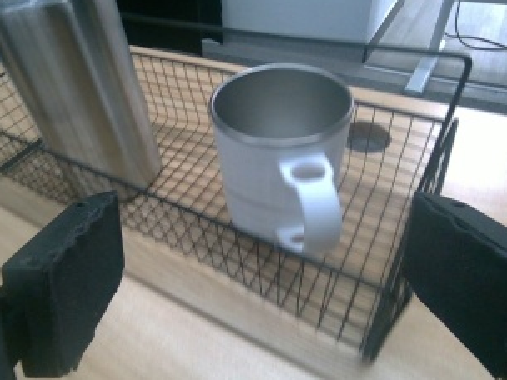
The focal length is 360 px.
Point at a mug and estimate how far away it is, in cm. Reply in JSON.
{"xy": [279, 147], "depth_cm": 18.9}
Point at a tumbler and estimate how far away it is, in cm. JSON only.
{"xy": [79, 90], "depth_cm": 24.6}
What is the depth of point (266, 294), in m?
0.24
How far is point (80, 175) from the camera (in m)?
0.29
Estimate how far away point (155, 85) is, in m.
0.46
